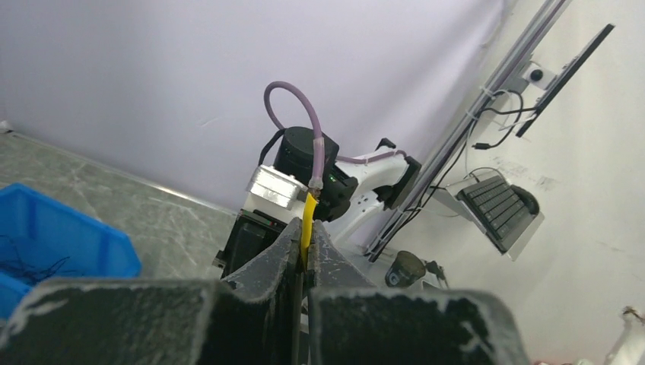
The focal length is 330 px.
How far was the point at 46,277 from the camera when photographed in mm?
544

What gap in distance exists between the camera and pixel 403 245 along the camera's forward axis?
124.1 centimetres

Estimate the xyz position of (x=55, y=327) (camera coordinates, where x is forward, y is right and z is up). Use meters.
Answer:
(0.031, -0.026, -0.014)

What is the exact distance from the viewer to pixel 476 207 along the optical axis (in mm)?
662

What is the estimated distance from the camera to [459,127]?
2.491 ft

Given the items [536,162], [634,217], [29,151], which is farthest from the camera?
[634,217]

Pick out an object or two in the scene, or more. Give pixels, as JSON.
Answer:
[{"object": "cable", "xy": [308, 215]}]

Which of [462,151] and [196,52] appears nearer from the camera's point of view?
[196,52]

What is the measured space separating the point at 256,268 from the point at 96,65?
0.86 metres

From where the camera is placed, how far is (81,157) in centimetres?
80.2

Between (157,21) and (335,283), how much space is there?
31.04 inches

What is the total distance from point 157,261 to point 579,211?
137.7 centimetres

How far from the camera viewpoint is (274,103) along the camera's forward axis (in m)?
0.78

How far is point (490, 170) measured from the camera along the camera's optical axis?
93.3 cm

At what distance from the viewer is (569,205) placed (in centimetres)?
116.6

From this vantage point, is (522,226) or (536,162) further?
(536,162)

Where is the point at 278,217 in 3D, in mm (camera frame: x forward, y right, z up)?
(304, -40, -31)

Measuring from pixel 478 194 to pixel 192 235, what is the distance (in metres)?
0.65
